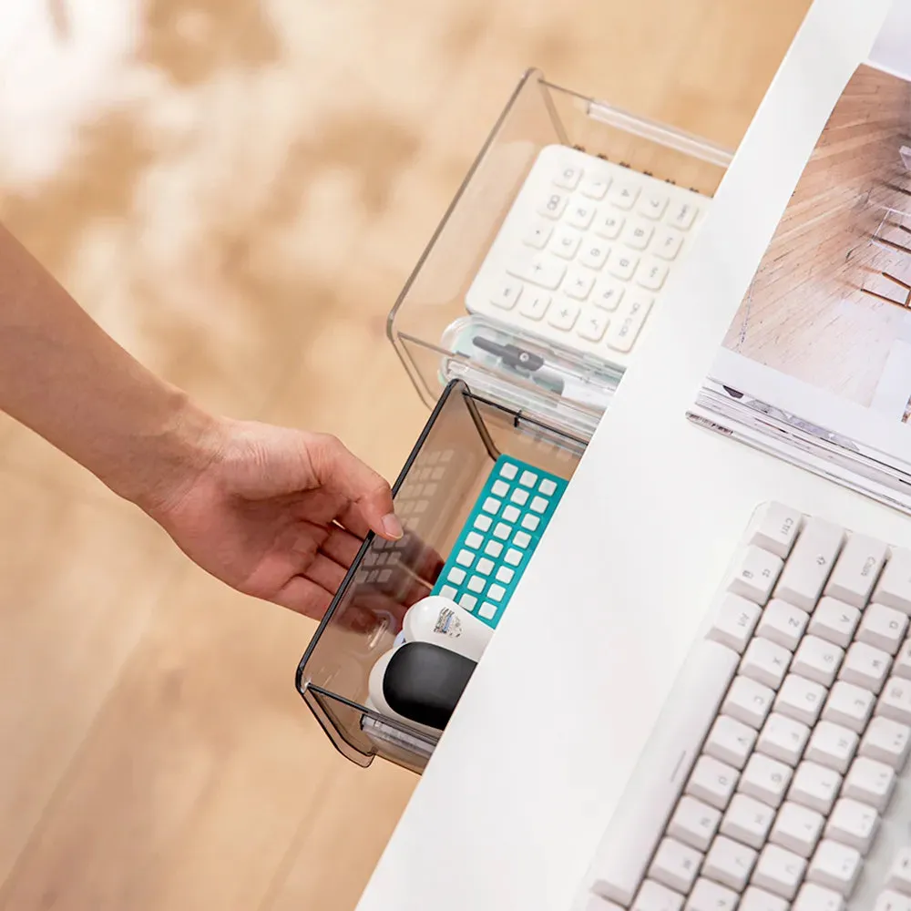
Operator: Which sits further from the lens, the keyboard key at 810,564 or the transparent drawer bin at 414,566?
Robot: The transparent drawer bin
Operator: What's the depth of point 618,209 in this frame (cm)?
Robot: 94.7 centimetres
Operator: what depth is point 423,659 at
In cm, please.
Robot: 77.8 centimetres
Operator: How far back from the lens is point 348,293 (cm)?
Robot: 124.9 centimetres
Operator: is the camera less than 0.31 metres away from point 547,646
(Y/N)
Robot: N
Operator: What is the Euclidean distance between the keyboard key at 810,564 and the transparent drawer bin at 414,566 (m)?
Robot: 0.233 metres
